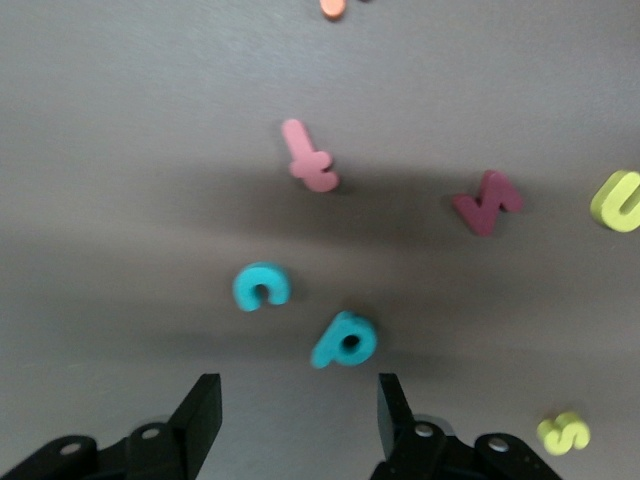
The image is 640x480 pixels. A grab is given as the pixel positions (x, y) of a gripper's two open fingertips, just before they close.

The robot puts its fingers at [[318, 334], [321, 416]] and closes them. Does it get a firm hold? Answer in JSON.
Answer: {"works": false, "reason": "finger_hits_object"}

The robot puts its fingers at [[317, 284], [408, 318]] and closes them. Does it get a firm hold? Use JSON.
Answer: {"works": false, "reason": "misses"}

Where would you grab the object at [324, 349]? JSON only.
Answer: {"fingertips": [[290, 351], [397, 336]]}

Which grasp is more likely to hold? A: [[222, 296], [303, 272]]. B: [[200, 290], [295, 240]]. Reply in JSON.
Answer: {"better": "A", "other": "slips"}

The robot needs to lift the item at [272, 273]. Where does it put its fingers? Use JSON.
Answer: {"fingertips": [[215, 270], [310, 297]]}

